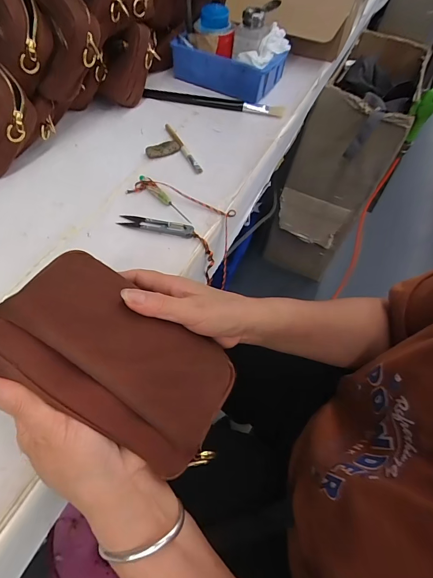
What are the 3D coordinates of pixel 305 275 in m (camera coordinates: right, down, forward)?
(0.371, -0.055, 1.415)

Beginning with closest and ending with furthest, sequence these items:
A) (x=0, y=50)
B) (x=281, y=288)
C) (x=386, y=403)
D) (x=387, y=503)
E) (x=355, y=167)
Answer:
(x=387, y=503), (x=386, y=403), (x=0, y=50), (x=355, y=167), (x=281, y=288)

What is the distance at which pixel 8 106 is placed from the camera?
0.435 meters

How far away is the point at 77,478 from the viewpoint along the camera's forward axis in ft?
0.693

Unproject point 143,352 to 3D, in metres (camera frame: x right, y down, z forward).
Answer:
(-0.057, 0.050, 0.265)

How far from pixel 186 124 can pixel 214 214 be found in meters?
0.224

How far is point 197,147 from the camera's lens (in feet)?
1.760

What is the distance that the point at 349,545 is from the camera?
0.221m

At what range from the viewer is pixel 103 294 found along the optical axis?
10.95 inches

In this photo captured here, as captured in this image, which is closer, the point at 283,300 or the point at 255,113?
the point at 283,300

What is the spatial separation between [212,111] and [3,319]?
0.533 m

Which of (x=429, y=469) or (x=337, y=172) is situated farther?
(x=337, y=172)

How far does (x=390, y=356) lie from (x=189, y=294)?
19.4cm

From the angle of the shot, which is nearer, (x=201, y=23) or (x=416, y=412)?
(x=416, y=412)

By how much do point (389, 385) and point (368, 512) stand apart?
0.357 ft

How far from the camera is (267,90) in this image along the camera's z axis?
0.676 meters

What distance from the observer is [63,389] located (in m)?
0.224

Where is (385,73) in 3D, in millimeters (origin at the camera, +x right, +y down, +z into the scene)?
(532, -681, 1075)

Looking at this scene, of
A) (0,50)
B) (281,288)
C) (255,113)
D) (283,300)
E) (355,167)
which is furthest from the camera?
(281,288)

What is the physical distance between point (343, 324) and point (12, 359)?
31.4cm

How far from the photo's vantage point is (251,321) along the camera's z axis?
311mm

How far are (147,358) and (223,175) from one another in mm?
349

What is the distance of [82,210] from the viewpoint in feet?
1.518
